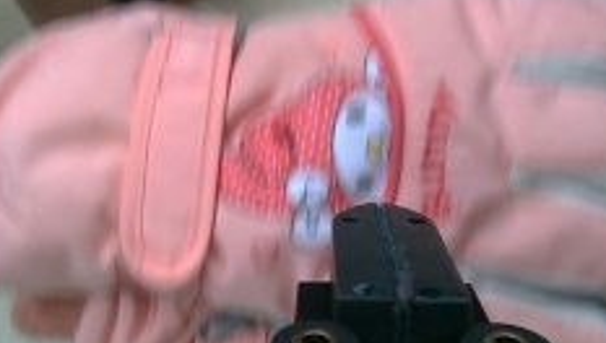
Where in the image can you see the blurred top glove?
(357, 157)
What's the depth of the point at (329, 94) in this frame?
15.1cm.
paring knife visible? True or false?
False.
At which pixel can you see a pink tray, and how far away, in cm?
I can't answer that: there isn't a pink tray in the photo.
